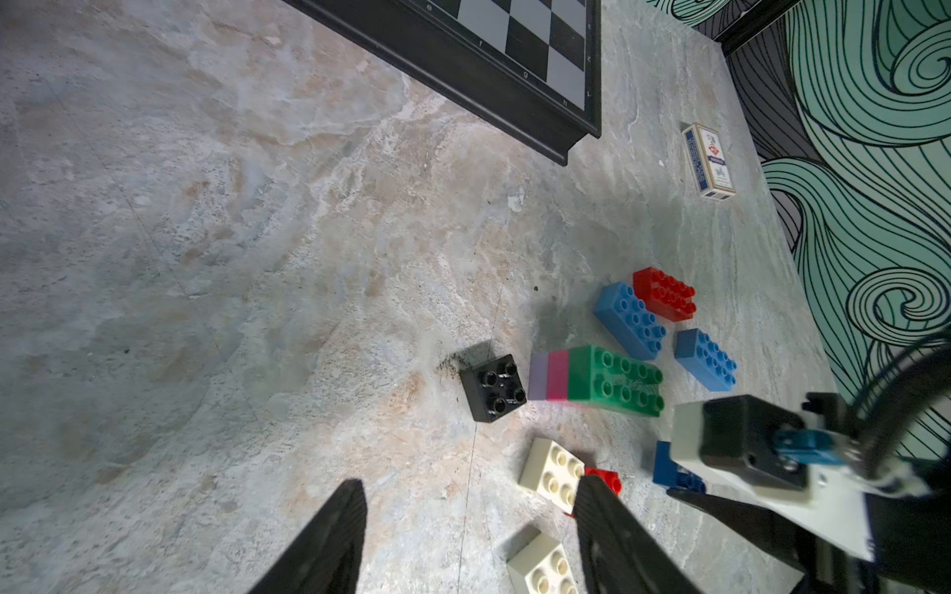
can u tell if the black square brick at column 494, row 387 is left or right of gripper
Reply in plain English.
Hmm, right.

The green oblong brick at column 614, row 380 is on the left or the right of the end effector? Reply in plain English.
Right, I think.

how far ahead along the gripper direction is the green oblong brick at column 614, row 380
Reply in plain English.
I'd say 102 mm.

How far past the fingertips, in the pointing direction, is the black square brick at column 494, row 387? Reply in plain English.
Around 100 mm to go.

